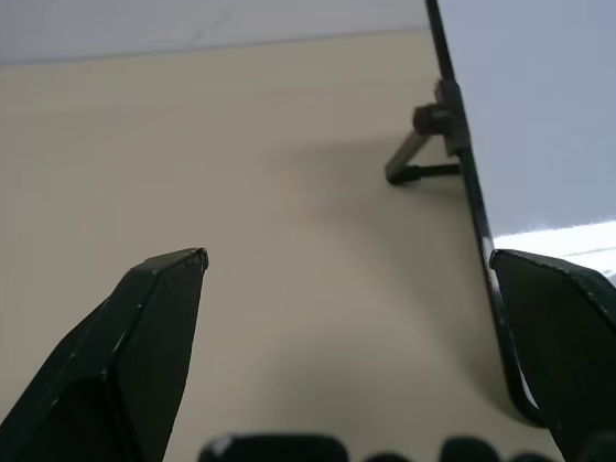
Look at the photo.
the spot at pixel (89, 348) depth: 62 millimeters.
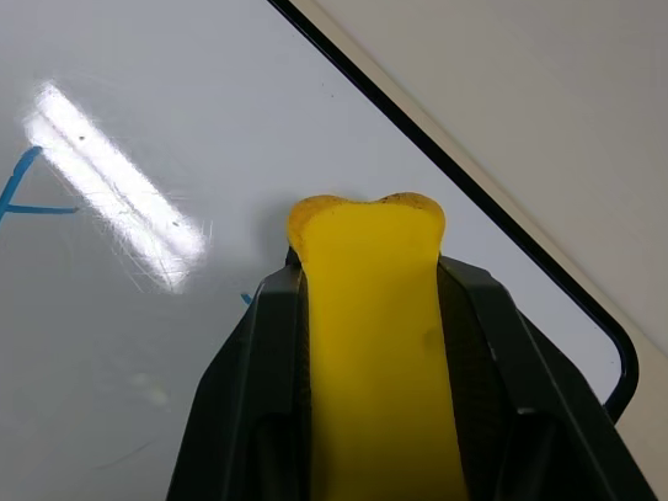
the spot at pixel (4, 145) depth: 115 millimeters.
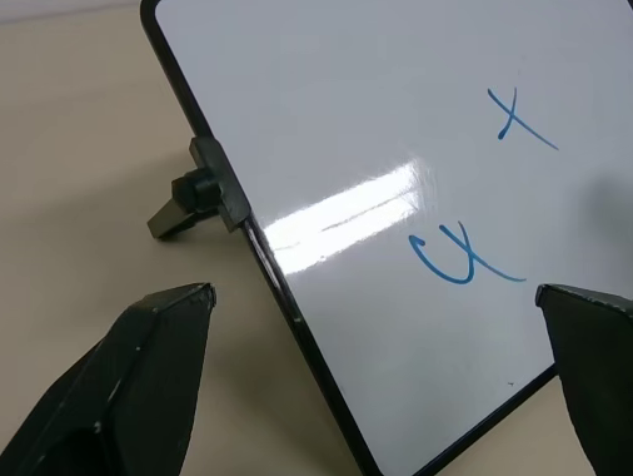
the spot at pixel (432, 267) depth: 192 millimeters.
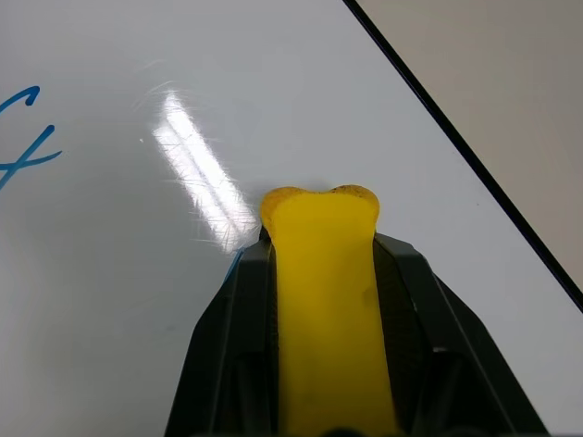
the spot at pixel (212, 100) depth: 130 millimeters.
